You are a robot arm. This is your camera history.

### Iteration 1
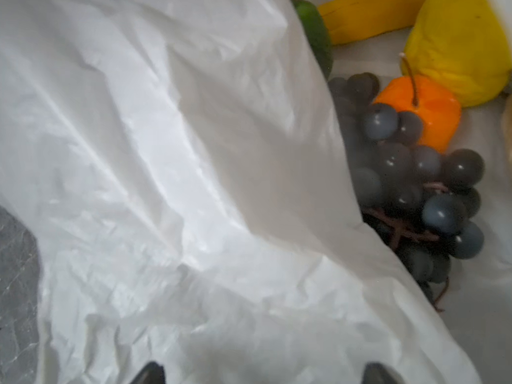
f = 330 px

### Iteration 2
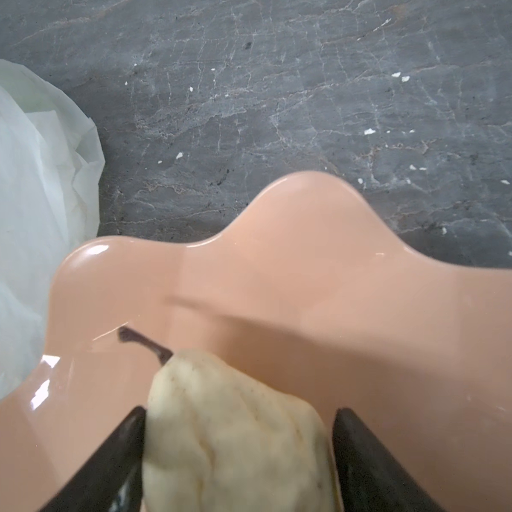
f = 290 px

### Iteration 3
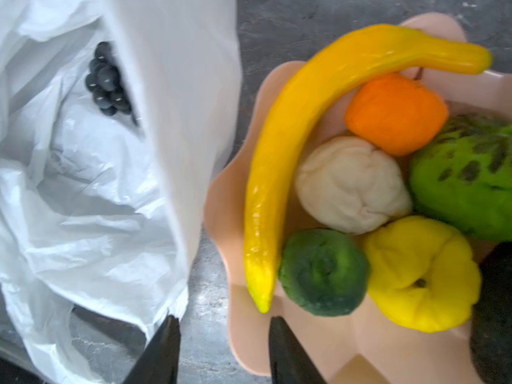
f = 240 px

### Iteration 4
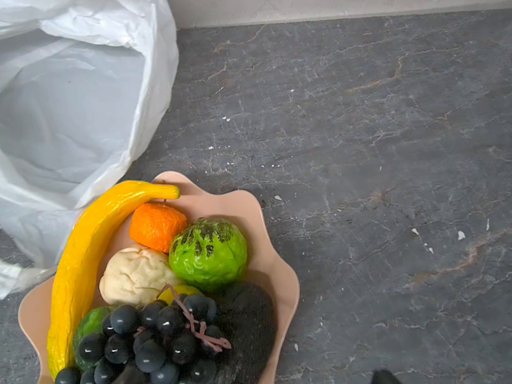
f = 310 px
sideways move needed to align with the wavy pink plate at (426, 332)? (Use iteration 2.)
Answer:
Right: 7.0 centimetres.
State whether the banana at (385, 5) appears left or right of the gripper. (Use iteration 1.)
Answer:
Right.
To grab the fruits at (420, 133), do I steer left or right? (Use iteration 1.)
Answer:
Right.
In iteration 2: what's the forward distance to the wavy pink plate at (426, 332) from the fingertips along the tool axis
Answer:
2.1 centimetres.
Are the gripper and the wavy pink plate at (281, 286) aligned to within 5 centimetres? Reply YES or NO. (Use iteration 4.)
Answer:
NO.
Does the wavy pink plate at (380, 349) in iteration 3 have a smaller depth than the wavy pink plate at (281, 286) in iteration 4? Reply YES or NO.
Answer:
YES.
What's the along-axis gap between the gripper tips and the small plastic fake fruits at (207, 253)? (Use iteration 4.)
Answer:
16.9 centimetres.
